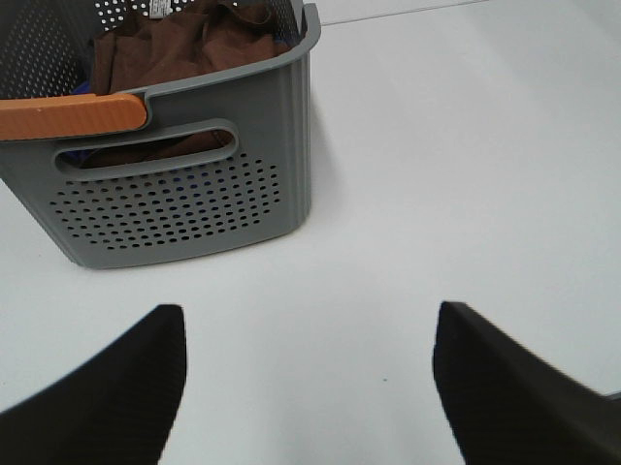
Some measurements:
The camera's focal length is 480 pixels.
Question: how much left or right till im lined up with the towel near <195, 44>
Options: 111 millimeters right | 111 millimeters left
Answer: 111 millimeters left

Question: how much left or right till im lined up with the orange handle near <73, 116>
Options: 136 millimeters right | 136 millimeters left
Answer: 136 millimeters left

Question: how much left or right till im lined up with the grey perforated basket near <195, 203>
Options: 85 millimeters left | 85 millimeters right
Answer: 85 millimeters left

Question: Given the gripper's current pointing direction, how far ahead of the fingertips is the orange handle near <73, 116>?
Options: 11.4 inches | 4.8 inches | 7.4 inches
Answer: 7.4 inches

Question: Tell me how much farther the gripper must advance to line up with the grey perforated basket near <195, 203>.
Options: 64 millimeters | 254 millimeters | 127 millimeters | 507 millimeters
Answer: 254 millimeters

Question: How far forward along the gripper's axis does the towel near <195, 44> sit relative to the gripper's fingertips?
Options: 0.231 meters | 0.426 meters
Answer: 0.426 meters

